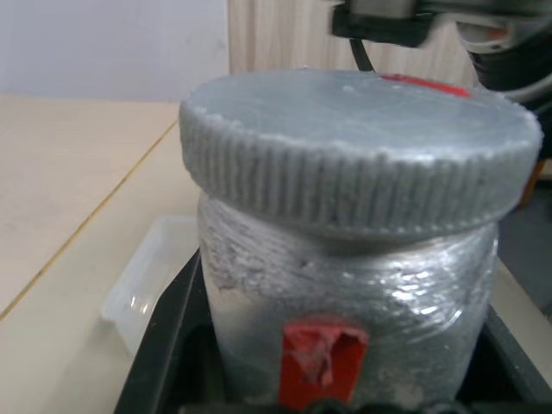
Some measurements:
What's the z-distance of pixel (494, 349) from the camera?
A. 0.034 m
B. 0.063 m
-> B
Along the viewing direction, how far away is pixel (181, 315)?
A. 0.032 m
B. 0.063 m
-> B
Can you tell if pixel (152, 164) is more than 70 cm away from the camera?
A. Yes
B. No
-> B
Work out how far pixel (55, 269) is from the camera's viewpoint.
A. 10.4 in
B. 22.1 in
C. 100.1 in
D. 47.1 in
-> A
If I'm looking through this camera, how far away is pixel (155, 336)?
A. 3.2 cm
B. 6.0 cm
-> B
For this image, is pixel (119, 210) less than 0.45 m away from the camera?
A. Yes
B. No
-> A
